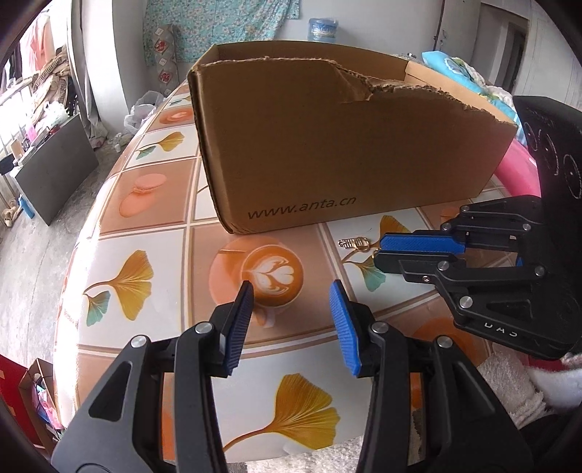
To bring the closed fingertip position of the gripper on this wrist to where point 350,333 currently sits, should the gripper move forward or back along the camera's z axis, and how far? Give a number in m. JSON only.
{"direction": "back", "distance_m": 0.054}

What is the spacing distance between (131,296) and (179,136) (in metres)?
0.214

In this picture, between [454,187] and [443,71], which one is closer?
[454,187]

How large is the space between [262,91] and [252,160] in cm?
3.7

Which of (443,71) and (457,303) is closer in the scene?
(457,303)

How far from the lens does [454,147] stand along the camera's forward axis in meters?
0.131

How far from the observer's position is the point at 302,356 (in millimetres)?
109

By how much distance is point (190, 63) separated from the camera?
139.6 centimetres

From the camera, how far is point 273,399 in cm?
9.2

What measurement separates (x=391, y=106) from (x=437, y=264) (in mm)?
90

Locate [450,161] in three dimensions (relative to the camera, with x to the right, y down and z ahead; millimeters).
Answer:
(130, -58, 143)

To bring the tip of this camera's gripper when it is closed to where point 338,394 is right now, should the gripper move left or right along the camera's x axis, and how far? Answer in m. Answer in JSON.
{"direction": "right", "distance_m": 0.025}

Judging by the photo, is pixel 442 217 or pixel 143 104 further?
pixel 143 104

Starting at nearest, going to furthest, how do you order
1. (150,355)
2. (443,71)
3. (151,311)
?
(150,355) → (151,311) → (443,71)

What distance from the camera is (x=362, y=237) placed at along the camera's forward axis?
0.161m

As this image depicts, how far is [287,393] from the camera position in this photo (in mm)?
95

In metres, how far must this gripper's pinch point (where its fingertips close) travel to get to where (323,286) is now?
0.020

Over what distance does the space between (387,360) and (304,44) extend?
331 millimetres

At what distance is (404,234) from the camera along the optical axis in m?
0.138

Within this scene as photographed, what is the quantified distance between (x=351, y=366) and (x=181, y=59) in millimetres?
2234

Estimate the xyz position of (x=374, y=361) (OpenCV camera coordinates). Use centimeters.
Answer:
(2.8, 4.5, 6.5)

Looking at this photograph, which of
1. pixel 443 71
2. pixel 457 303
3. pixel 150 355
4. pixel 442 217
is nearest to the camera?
pixel 150 355

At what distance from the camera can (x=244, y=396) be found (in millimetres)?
92

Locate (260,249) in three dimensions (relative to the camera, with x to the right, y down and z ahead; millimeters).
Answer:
(-22, 12, 151)

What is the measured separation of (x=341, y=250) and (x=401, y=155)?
7.8 centimetres

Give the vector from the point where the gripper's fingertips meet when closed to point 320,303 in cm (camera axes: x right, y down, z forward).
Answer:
(1.7, 0.9, -0.1)

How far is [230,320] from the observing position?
0.279ft
